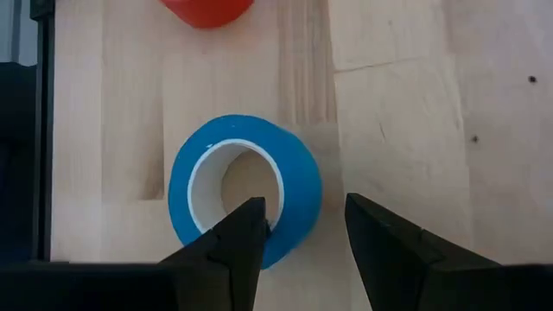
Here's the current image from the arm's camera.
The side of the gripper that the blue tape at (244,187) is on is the left.
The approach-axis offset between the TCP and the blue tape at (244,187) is 18 millimeters.
